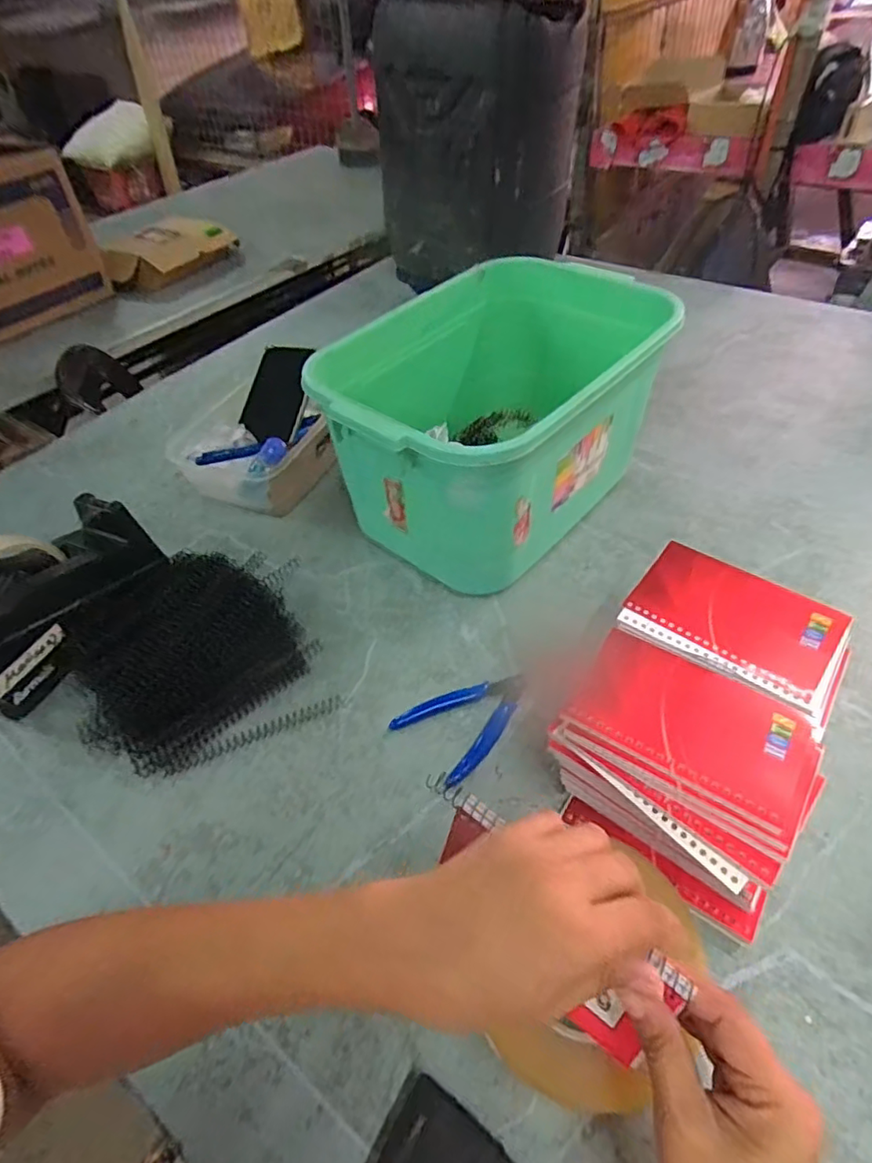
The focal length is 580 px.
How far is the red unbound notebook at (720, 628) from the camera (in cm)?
40.6
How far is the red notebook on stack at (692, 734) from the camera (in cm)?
35.7
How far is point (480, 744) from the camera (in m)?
0.47
